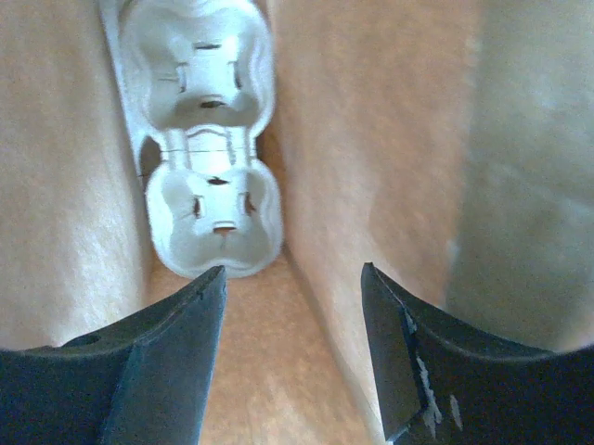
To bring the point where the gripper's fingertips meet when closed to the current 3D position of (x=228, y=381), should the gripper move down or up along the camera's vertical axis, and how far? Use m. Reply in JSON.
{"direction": "down", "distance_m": 0.081}

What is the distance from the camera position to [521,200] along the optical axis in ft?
0.293

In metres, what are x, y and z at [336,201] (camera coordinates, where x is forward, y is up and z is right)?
(0.200, 0.014, 0.021)

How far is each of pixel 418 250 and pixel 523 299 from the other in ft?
0.150

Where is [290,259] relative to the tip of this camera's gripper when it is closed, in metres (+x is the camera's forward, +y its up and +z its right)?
(0.158, -0.008, -0.005)

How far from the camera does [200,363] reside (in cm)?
10.8

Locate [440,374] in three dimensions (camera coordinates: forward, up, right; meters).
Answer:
(0.068, -0.028, 0.027)

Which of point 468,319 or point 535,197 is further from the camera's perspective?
point 468,319

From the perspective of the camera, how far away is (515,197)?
0.091 m

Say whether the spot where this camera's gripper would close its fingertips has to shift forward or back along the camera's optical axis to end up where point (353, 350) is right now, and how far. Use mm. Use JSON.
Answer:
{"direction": "forward", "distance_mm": 61}

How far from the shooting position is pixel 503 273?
0.321 ft

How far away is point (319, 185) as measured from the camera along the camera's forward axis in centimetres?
22.1

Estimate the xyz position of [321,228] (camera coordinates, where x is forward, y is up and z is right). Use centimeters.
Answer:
(23.0, -0.1, 1.5)

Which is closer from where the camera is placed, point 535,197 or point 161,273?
point 535,197

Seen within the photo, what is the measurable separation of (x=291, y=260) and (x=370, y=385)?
132mm

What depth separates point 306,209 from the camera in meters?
0.252

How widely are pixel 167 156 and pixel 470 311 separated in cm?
24.2

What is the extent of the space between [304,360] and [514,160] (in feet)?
0.610

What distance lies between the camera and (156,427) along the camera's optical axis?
0.250 feet

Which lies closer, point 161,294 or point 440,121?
point 440,121

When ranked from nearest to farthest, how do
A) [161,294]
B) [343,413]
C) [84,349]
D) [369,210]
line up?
[84,349]
[369,210]
[343,413]
[161,294]

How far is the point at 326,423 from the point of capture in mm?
202

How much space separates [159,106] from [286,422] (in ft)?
0.818

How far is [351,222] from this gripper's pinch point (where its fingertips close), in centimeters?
5.2

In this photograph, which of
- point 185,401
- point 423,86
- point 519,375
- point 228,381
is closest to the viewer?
point 519,375

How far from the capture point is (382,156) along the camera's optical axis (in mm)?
148

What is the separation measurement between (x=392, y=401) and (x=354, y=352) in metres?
0.110
